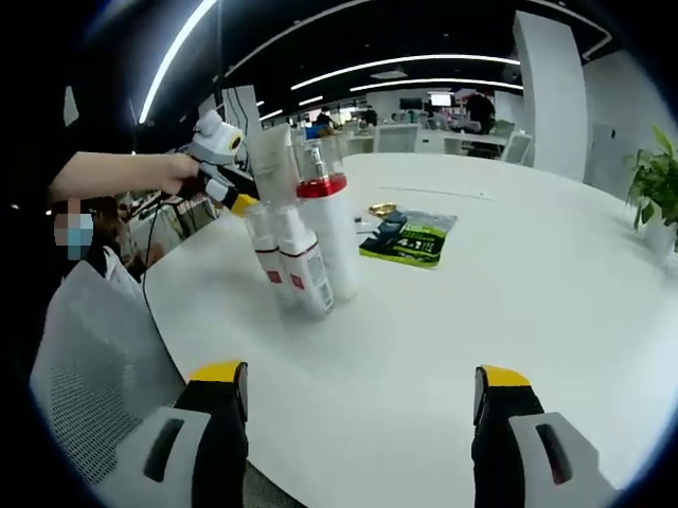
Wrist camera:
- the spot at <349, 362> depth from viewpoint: 181 mm
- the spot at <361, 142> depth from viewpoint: 2395 mm
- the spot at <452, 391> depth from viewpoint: 141 mm
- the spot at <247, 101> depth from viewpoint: 3614 mm
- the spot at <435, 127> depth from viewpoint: 2819 mm
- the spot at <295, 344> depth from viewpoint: 204 mm
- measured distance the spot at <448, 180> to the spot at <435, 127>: 3111 mm
